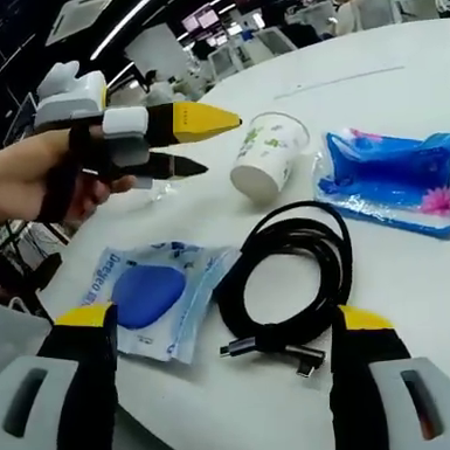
[request] Find a tissue pack. Give the pixel, then the depth in inches.
[reply] column 390, row 179, 6.7 inches
[request] At which pixel can you see a blue packet, and how far away, in inches?
[reply] column 146, row 297, 8.5 inches
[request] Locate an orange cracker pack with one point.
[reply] Not visible
[request] At which pixel can you see the cup, and how far away, in inches?
[reply] column 264, row 157, 8.9 inches
